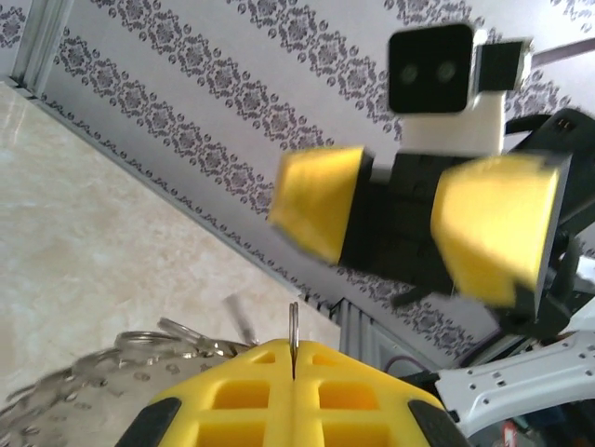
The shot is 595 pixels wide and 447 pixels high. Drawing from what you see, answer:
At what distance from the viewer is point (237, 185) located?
694 mm

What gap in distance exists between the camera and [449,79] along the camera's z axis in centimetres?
17.0

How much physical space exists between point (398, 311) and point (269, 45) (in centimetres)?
55.3

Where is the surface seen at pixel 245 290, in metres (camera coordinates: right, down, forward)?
(-0.073, 0.102, 0.587)

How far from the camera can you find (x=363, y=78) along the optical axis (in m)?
0.578

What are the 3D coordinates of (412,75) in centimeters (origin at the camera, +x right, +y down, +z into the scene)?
(6.0, -7.5, 18.0)

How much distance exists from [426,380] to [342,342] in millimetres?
234

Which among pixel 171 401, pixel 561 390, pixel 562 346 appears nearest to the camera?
pixel 171 401

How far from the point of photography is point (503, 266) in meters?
0.104

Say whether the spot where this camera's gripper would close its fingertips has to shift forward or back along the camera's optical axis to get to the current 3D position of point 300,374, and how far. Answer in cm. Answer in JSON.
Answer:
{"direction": "back", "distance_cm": 2.1}

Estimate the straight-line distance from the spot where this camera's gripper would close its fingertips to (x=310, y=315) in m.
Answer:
0.564

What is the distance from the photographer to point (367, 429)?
0.059 meters

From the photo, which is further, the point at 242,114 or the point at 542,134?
the point at 242,114

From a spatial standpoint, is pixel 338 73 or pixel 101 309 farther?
pixel 338 73

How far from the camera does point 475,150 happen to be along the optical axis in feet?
0.580

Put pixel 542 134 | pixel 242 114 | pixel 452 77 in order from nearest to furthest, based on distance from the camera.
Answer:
pixel 452 77
pixel 542 134
pixel 242 114

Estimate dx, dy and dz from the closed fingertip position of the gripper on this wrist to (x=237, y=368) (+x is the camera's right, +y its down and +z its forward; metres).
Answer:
(-0.012, -0.005, -0.018)

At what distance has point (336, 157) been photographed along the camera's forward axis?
0.162 meters

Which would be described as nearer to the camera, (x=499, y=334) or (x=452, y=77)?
(x=452, y=77)

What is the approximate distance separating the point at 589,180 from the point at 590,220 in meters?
0.052

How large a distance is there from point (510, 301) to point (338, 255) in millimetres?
77

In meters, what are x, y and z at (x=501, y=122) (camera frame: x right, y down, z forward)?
(0.100, -0.050, 0.173)

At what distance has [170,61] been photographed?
620 mm

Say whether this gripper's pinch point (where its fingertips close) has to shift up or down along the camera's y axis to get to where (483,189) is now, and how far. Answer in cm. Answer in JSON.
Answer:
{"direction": "up", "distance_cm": 4.5}

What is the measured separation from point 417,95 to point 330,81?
44.2 cm

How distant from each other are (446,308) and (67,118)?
82.7cm

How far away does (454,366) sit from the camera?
77.8cm
